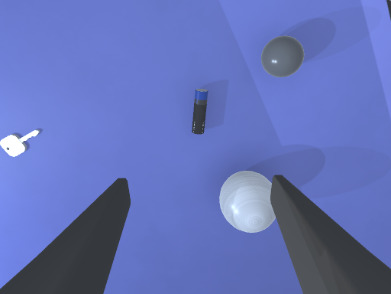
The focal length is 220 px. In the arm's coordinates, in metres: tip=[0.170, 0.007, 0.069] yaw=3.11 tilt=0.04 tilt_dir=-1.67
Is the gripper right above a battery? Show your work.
Battery: at (199, 111)
Where the gripper would land: (197, 104)
Offset right in the picture ≈ 0.002 m
Offset up in the picture ≈ -0.008 m
Picture right, in the arm's axes = (cos(yaw), sin(yaw)) = (cos(3.11), sin(3.11)) = (-1.000, 0.032)
Picture up, in the arm's axes = (-sin(yaw), cos(yaw)) = (-0.032, -1.000)
Move = offset right * picture right + offset up * picture up = 0.002 * (-1.000, 0.032) + (-0.008) * (-0.032, -1.000) = (-0.002, 0.008) m
New position = tip + move = (0.170, 0.007) + (-0.002, 0.008) = (0.168, 0.015) m
Length of the move = sqrt((-0.002)^2 + 0.008^2) = 0.008 m
Lined up (within 0.02 m)? 0.008 < 0.02, so yes
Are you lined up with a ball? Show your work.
Ball: at (283, 56)
Where the gripper would land: (197, 104)
Offset right in the picture ≈ 0.078 m
Offset up in the picture ≈ 0.051 m
Picture right, in the arm's axes = (cos(yaw), sin(yaw)) = (cos(3.11), sin(3.11)) = (-1.000, 0.032)
Picture up, in the arm's axes = (-sin(yaw), cos(yaw)) = (-0.032, -1.000)
Move = offset right * picture right + offset up * picture up = 0.078 * (-1.000, 0.032) + 0.051 * (-0.032, -1.000) = (-0.080, -0.049) m
New position = tip + move = (0.170, 0.007) + (-0.080, -0.049) = (0.090, -0.042) m
Length of the move = sqrt((-0.080)^2 + (-0.049)^2) = 0.094 m
Lined up (within 0.02 m)? 0.094 >= 0.02, so no
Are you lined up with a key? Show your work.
Key: at (16, 143)
Where the gripper would land: (197, 104)
Offset right in the picture ≈ -0.220 m
Offset up in the picture ≈ -0.047 m
Picture right, in the arm's axes = (cos(yaw), sin(yaw)) = (cos(3.11), sin(3.11)) = (-1.000, 0.032)
Picture up, in the arm's axes = (-sin(yaw), cos(yaw)) = (-0.032, -1.000)
Move = offset right * picture right + offset up * picture up = -0.220 * (-1.000, 0.032) + (-0.047) * (-0.032, -1.000) = (0.222, 0.040) m
New position = tip + move = (0.170, 0.007) + (0.222, 0.040) = (0.392, 0.047) m
Length of the move = sqrt(0.222^2 + 0.040^2) = 0.226 m
Lined up (within 0.02 m)? 0.226 >= 0.02, so no
